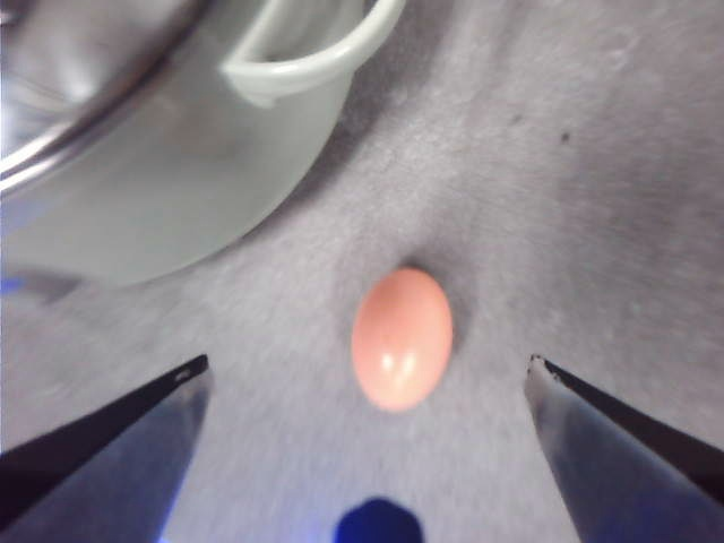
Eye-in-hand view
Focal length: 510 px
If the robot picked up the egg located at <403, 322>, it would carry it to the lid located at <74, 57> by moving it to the left in the frame.
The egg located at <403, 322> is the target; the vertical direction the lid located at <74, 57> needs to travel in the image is down.
